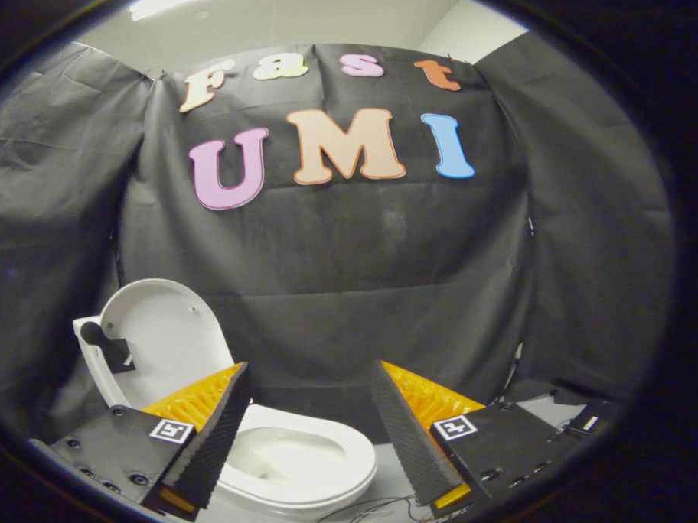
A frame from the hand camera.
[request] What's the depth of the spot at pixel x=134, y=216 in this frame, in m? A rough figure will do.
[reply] Around 0.67 m.
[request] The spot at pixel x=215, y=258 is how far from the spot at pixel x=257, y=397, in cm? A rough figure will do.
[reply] Around 56 cm.
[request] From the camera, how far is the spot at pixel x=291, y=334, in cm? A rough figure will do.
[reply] Around 72 cm.
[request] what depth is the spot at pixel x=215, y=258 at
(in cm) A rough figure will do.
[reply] Around 71 cm.
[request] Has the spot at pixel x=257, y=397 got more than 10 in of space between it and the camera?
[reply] Yes.
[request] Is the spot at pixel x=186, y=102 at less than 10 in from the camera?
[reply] No.
